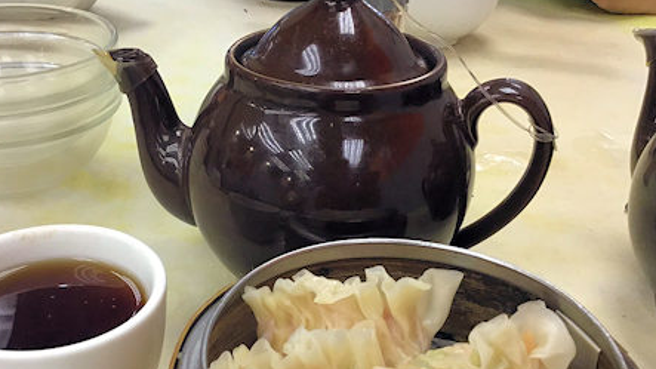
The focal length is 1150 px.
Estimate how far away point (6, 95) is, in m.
0.63
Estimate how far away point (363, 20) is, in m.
0.51
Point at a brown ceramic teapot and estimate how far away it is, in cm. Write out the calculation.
Location: (323, 135)
Opposite edges: (136, 131), (550, 131)
Size in the image = 550 − 136 = 414 px
Physical size ≈ 18.3 cm
Distance from the camera = focal length × physical size ÷ size in the image = 1150 × 18.3 ÷ 414 = 50.8 cm
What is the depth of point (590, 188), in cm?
69.7
